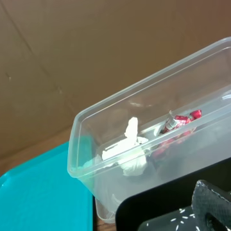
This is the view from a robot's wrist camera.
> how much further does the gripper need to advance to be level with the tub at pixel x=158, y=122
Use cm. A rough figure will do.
The tub at pixel x=158, y=122: 31 centimetres.
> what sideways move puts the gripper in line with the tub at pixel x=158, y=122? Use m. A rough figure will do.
Close to 0.13 metres right.
